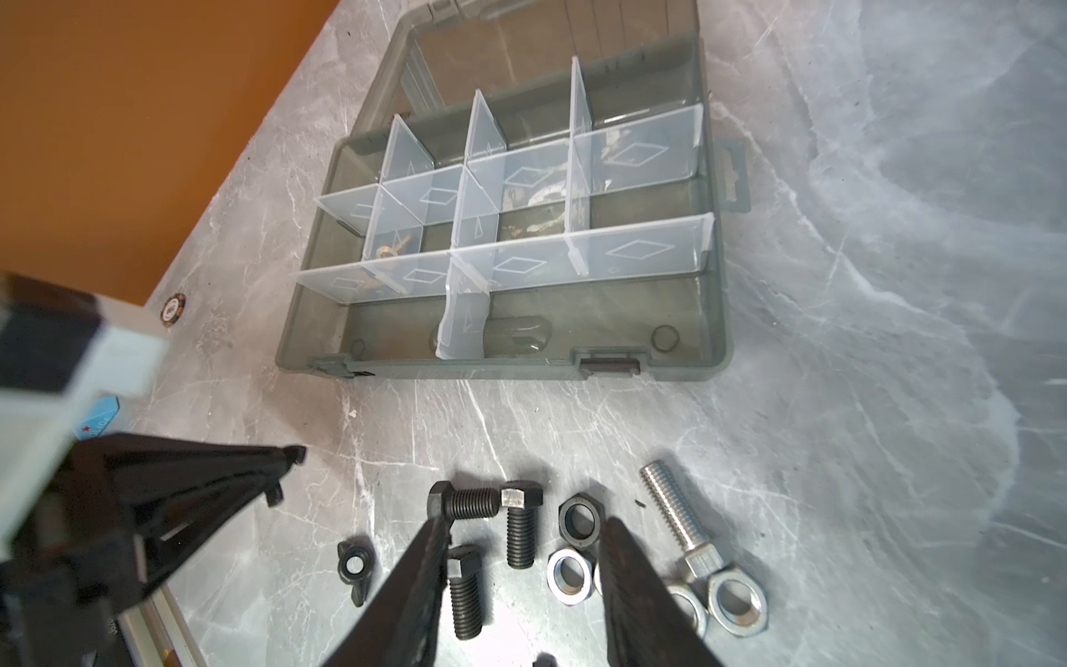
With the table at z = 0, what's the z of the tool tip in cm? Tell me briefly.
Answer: The tool tip's height over the table is 13cm.
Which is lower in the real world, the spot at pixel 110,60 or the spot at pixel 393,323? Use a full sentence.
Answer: Of the spot at pixel 110,60 and the spot at pixel 393,323, the spot at pixel 393,323 is lower.
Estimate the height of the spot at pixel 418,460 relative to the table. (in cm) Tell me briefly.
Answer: The spot at pixel 418,460 is 0cm above the table.
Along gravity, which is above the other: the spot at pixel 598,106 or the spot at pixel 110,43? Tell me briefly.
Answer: The one that's higher is the spot at pixel 110,43.
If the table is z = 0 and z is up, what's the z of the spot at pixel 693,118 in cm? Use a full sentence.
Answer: Measured up from the table, the spot at pixel 693,118 is at 5cm.
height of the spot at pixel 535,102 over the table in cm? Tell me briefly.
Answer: The spot at pixel 535,102 is 3cm above the table.
